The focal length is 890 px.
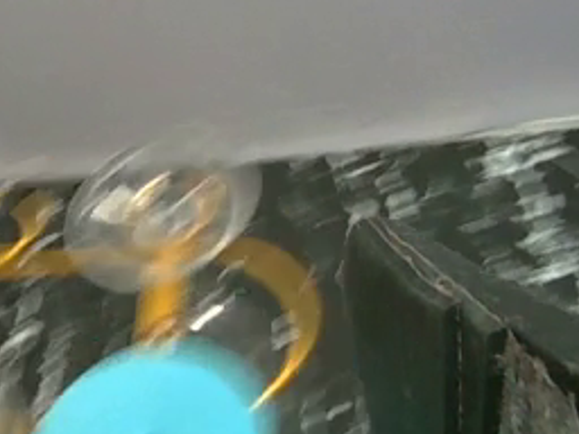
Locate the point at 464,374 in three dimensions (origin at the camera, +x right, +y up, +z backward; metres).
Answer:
(0.019, -0.018, -0.108)

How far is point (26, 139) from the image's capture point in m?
0.846

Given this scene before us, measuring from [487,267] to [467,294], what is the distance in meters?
0.624

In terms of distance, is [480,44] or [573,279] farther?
[480,44]

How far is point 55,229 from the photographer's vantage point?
2.620ft

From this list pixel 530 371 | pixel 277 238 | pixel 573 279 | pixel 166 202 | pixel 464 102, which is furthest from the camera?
pixel 464 102

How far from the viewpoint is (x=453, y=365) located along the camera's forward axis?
110 millimetres

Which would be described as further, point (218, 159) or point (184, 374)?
point (218, 159)

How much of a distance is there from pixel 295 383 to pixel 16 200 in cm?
33.3

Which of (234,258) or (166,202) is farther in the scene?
(234,258)

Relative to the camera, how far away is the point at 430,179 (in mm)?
785

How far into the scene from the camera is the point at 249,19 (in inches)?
29.44

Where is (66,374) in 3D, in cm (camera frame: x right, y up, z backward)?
(-17.6, -12.4, -69.7)

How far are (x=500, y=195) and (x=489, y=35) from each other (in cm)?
13.3

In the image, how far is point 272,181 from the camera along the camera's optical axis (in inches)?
31.68

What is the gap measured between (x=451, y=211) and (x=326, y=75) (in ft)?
0.515

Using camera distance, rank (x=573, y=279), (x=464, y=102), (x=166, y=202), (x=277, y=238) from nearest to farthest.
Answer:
(x=166, y=202), (x=573, y=279), (x=277, y=238), (x=464, y=102)

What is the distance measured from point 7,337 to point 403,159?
0.372 meters

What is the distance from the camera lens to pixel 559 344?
9.6cm

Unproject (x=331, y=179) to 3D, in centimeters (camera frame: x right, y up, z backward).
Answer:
(3.5, 3.4, -79.8)

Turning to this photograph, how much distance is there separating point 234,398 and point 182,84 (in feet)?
1.796

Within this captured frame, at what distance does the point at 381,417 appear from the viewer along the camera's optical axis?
0.138 meters

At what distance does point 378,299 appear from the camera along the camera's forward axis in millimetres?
137
